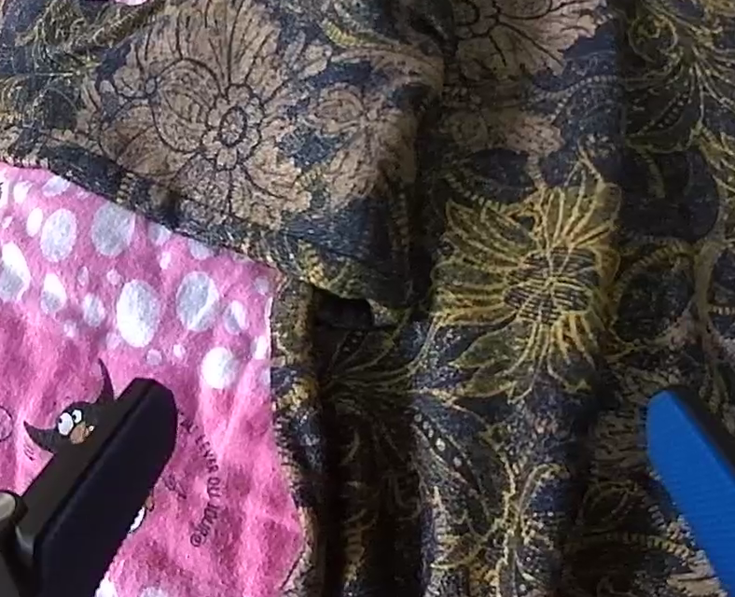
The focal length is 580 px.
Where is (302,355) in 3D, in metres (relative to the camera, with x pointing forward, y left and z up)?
(0.181, 0.021, -0.018)

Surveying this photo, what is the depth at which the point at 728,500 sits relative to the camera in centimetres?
7.5

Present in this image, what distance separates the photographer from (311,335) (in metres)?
0.187

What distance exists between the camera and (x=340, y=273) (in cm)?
18.0

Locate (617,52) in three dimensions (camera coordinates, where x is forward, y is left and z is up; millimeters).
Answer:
(196, -99, 96)

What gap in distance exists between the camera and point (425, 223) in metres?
0.204

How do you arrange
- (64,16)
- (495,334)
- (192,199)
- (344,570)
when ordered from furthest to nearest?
(64,16), (192,199), (495,334), (344,570)

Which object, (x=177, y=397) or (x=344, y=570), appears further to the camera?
(x=177, y=397)

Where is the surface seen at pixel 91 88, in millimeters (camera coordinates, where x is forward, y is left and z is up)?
(224, 126, 90)

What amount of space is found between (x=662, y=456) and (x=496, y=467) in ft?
0.244

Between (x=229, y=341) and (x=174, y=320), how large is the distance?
0.073ft

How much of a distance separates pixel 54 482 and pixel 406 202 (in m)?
0.148

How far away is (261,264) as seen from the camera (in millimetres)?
211

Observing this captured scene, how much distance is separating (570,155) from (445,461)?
0.377 feet

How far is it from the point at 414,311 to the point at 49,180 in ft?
0.539

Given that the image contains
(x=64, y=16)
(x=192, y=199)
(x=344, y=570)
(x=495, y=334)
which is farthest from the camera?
(x=64, y=16)

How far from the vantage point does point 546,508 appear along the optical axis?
0.146m

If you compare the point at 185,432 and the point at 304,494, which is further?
the point at 185,432

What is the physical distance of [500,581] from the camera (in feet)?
0.497

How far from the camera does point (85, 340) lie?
0.644 ft

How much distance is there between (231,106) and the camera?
212 mm

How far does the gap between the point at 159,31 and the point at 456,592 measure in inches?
9.58
